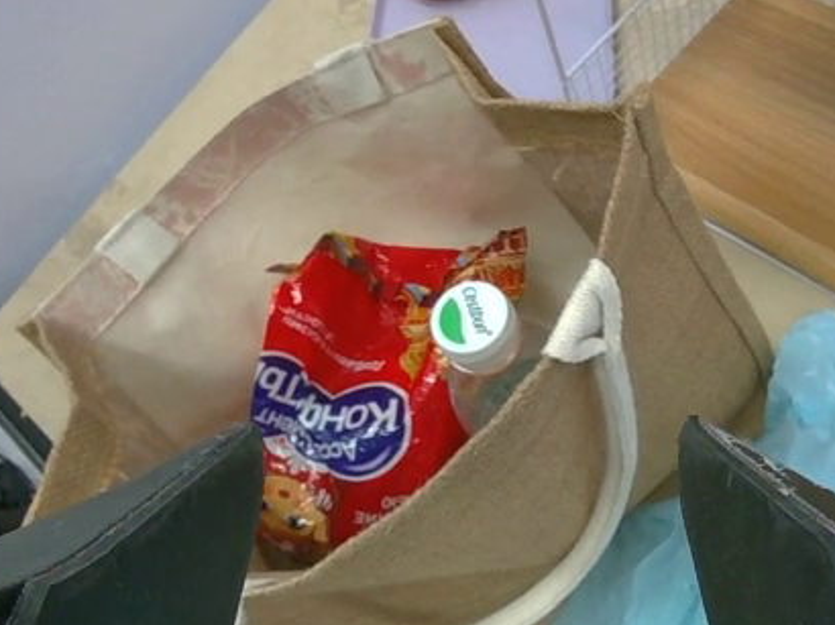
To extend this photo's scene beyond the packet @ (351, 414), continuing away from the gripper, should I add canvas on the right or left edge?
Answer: left
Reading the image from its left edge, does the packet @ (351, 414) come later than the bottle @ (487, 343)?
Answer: no
